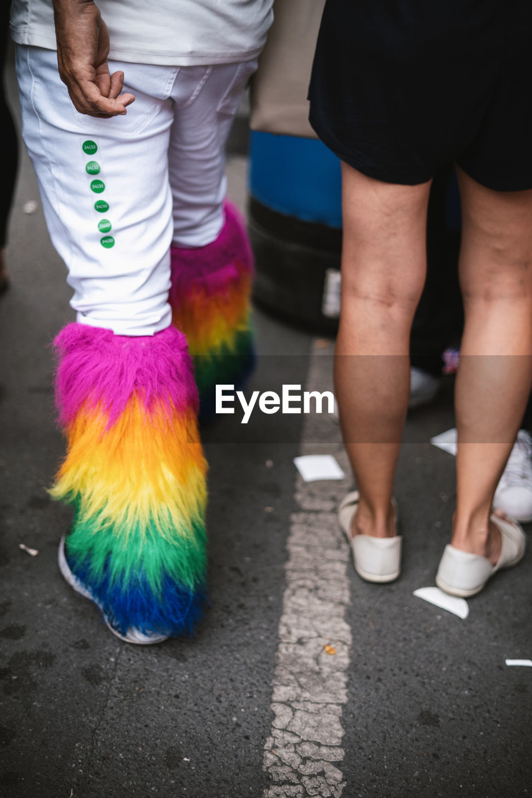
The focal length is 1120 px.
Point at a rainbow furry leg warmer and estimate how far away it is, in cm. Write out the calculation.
Position in the image: (134, 476)
Edges: (110, 330), (153, 632)
Size in pixels = √((153 − 110)² + (632 − 330)²) = 305 px
True size ≈ 39.8 cm
Depth = focal length × true size ÷ size in pixels = 1120 × 39.8 ÷ 305 = 146.2 cm
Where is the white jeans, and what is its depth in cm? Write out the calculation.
Position in the image: (130, 179)
Edges: (115, 333), (141, 65)
Size in pixels = √((141 − 115)² + (333 − 65)²) = 269 px
True size ≈ 34.0 cm
Depth = focal length × true size ÷ size in pixels = 1120 × 34.0 ÷ 269 = 141.6 cm
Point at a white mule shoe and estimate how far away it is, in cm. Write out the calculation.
Position in the image: (370, 547)
Edges: (343, 499), (391, 581)
Size in pixels = √((391 − 343)² + (581 − 499)²) = 95 px
True size ≈ 14.3 cm
Depth = focal length × true size ÷ size in pixels = 1120 × 14.3 ÷ 95 = 168.6 cm
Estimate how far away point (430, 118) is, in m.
1.381
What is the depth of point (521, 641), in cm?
161.6
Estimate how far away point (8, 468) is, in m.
1.901
